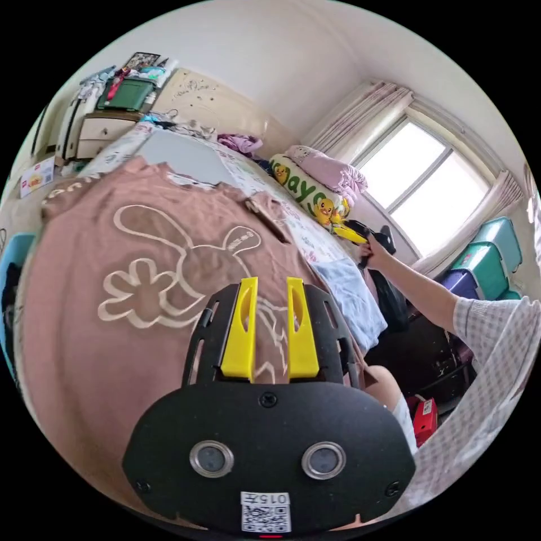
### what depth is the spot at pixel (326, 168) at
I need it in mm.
943mm

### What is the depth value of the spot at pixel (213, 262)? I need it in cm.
23.9cm

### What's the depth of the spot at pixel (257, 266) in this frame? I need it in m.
0.302m

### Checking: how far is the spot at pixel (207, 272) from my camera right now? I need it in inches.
8.6in

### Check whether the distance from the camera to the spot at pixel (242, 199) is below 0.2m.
nope

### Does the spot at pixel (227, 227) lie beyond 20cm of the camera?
yep

